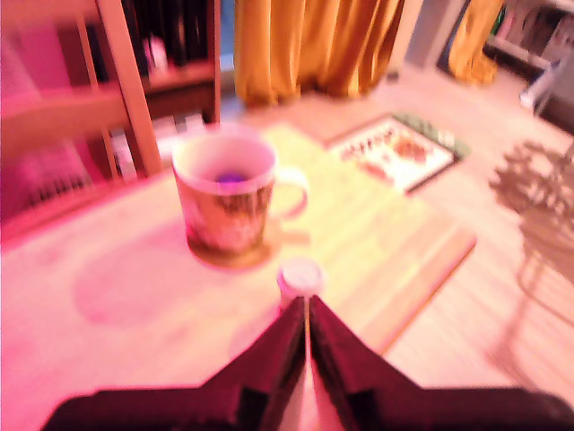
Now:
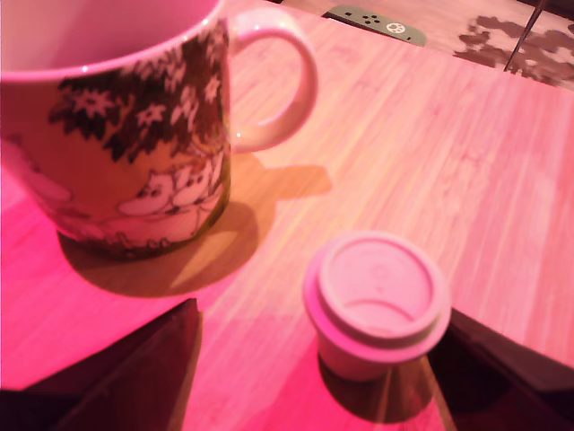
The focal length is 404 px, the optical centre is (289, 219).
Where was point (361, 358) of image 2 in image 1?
[290, 295]
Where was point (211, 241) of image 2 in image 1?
[250, 254]
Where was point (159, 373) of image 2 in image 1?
on the gripper
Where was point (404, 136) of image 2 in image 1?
[355, 228]
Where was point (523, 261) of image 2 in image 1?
[385, 295]
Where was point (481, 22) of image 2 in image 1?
[527, 146]
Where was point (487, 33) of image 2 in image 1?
[530, 156]
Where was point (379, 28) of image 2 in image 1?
[432, 134]
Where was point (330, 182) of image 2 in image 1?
[311, 241]
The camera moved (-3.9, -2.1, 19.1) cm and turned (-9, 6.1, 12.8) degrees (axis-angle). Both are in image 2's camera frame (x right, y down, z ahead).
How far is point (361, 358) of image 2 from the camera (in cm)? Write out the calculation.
Same point in image 1: (290, 295)
Lens distortion: small
Without the rotation = (290, 295) rotated by (9, -6.1, -12.8) degrees = (257, 234)
Disparity in y = 234 - 358 = -124 px
Pixels from centre = 234 - 219 = 15 px
Depth = (focal length × move down - pixels from centre × move ahead) / disparity = (404 × (-2.1) - 15 × 19.1) / (-124) = (-848.4 - 286.5) / (-124) = -1134.9 / (-124) = 9.2 cm
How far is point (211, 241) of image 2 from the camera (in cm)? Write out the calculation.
Same point in image 1: (250, 254)
Lens distortion: small
Without the rotation = (250, 254) rotated by (9, -6.1, -12.8) degrees = (208, 204)
Disparity in y = 204 - 241 = -37 px
Pixels from centre = 204 - 219 = -15 px
Depth = (focal length × move down - pixels from centre × move ahead) / disparity = (404 × (-2.1) - (-15) × 19.1) / (-37) = (-848.4 - (-286.5)) / (-37) = -561.9 / (-37) = 15.2 cm
